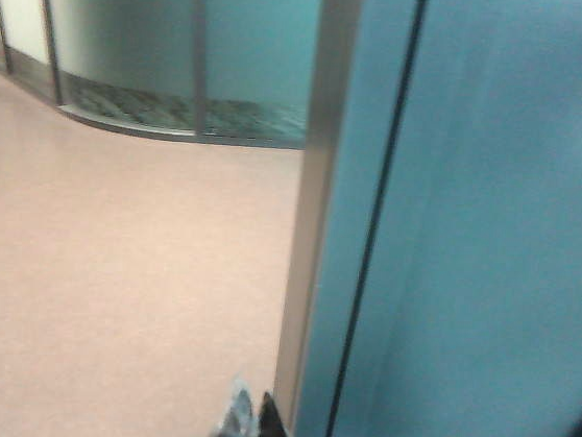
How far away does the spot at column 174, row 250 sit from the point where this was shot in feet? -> 5.5 ft
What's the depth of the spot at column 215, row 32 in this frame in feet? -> 8.0 ft
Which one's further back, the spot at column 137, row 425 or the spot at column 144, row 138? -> The spot at column 144, row 138
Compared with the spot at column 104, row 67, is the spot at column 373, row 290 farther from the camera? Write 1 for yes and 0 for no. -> 0
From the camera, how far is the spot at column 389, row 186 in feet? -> 0.8 ft
